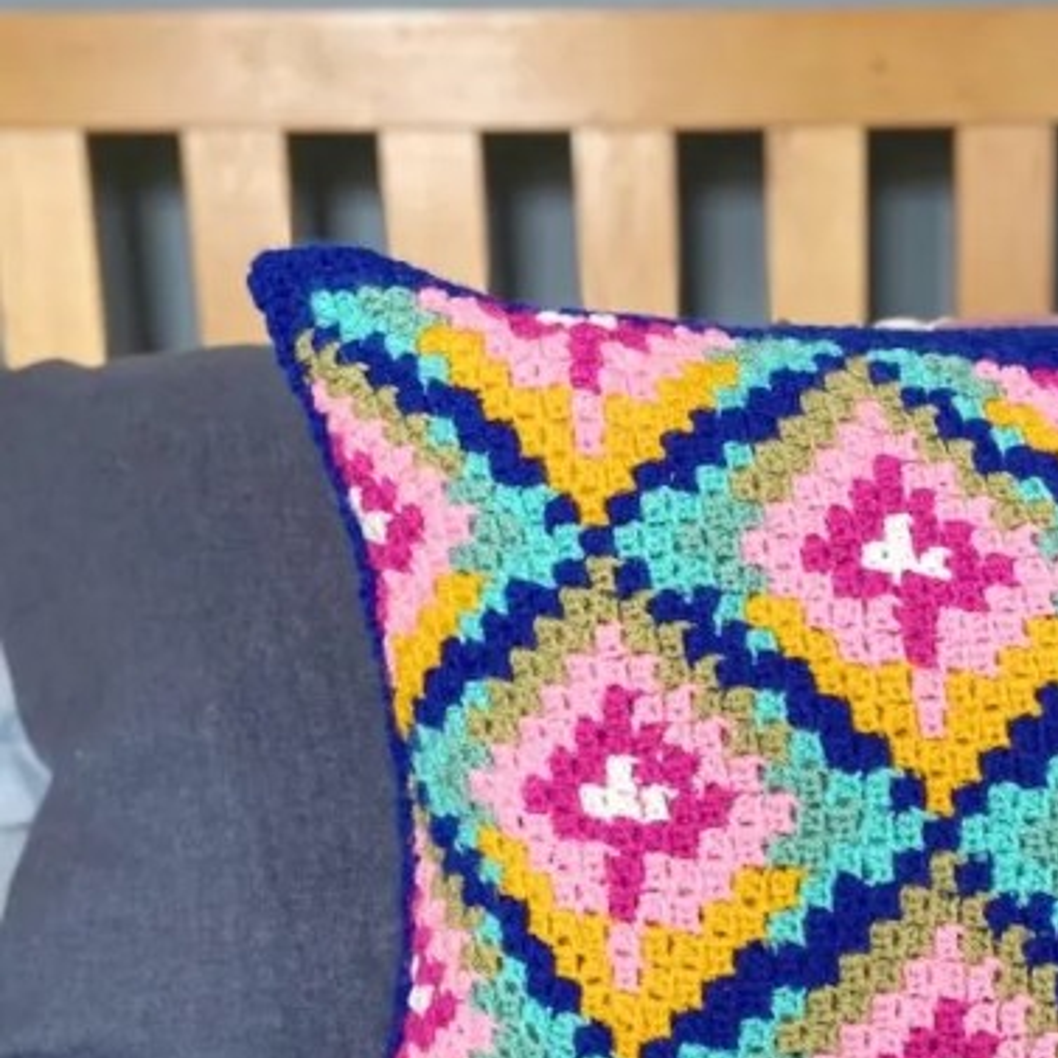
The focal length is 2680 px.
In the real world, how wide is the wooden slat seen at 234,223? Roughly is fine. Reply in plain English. For the wooden slat seen at 234,223, the width is 55 millimetres.
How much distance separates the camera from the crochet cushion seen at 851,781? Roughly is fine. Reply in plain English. The estimated depth of the crochet cushion seen at 851,781 from the camera is 925 millimetres.
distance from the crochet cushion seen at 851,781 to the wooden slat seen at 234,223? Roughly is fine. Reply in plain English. Measured in 3D, the distance from the crochet cushion seen at 851,781 to the wooden slat seen at 234,223 is 688 millimetres.
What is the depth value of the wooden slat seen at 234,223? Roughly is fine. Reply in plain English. The wooden slat seen at 234,223 sits 1457 millimetres from the camera.
